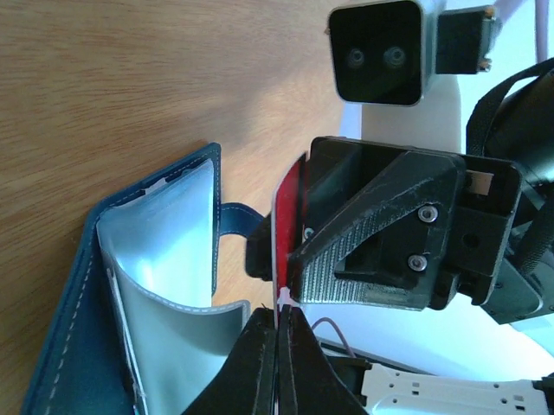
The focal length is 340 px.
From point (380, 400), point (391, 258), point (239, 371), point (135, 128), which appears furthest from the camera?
point (380, 400)

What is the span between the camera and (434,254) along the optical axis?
135 millimetres

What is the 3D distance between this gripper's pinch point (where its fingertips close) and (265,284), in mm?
278

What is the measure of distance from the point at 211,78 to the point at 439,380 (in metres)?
0.435

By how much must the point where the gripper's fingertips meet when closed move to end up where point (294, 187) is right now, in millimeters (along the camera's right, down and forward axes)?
(7, -41, 34)

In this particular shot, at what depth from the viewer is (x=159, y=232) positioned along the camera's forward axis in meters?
0.136

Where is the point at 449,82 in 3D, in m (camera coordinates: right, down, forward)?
(0.071, -0.050, 0.136)

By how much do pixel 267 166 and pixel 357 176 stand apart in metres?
0.123

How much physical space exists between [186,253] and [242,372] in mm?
107

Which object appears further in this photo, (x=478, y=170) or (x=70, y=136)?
(x=478, y=170)

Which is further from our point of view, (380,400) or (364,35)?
(380,400)

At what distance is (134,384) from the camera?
13.6 cm

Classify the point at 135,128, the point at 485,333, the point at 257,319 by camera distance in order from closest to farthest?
the point at 257,319 → the point at 135,128 → the point at 485,333

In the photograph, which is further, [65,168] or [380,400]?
[380,400]

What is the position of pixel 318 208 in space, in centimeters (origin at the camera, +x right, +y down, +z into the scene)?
(1.8, 0.2, 13.7)

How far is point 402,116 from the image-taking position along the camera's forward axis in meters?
0.150

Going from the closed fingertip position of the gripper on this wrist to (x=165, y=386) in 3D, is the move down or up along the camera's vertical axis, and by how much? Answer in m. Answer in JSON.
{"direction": "down", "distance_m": 0.038}

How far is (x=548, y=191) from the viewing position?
193 mm

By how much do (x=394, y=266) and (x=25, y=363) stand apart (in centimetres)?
13.2

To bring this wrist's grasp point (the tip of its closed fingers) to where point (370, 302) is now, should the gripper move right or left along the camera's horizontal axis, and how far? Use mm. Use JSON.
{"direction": "right", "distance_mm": 36}

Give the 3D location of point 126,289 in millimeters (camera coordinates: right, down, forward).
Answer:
(-52, 29, 118)

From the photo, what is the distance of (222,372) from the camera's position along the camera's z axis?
60 millimetres

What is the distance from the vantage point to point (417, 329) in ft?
2.440

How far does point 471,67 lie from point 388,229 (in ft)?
0.231

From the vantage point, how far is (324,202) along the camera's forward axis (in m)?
0.139

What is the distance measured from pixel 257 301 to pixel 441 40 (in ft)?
0.947

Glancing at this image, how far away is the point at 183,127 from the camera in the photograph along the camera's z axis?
0.147 m
